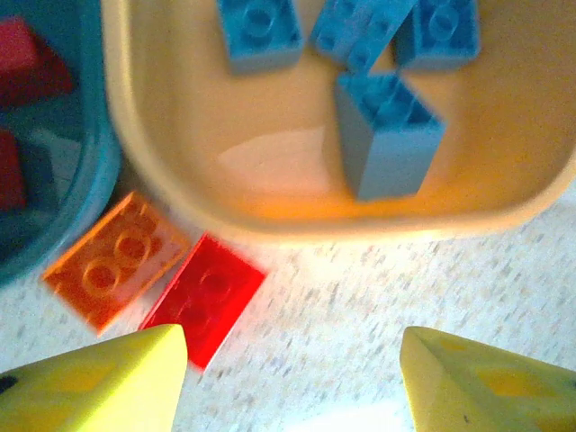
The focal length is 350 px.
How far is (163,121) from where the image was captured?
129 millimetres

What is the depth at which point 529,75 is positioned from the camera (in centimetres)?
14.2

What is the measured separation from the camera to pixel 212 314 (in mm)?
142

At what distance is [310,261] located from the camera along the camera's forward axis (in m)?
0.173

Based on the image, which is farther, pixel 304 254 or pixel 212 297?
pixel 304 254

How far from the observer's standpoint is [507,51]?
0.501 feet

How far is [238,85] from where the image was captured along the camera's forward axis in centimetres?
16.3

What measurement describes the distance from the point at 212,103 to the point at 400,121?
8.4 cm

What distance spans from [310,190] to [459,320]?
10.7 cm

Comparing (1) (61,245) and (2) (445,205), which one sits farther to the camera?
(2) (445,205)

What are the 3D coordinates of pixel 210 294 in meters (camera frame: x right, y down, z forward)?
(-0.032, 0.032, 0.143)

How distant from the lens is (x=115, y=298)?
137 millimetres

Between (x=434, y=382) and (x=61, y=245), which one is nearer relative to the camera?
(x=434, y=382)

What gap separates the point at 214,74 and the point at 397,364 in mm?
169

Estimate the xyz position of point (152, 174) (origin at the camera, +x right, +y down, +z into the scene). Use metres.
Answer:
(-0.038, -0.011, 0.097)

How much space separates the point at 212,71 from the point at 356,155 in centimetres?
7.7

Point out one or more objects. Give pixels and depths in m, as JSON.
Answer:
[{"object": "teal tray", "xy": [100, 172], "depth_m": 0.097}, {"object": "red brick", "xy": [205, 295], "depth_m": 0.142}, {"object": "orange brick", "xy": [112, 265], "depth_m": 0.137}, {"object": "yellow tray", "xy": [181, 193], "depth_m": 0.098}]

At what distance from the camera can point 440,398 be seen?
0.070 meters
